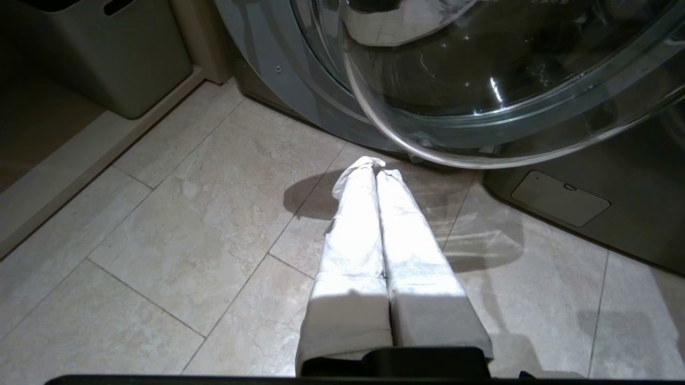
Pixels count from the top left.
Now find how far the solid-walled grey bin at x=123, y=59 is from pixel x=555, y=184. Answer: ~0.986 metres
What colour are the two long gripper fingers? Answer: White
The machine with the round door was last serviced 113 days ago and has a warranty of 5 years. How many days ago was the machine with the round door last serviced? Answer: It was last serviced 113 days ago.
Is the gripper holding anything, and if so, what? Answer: Nothing that can be seen
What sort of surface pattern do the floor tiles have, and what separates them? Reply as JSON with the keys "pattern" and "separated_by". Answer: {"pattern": "mottled, stone-like", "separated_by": "thin grout lines"}
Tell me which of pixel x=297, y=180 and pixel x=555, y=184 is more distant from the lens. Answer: pixel x=297, y=180
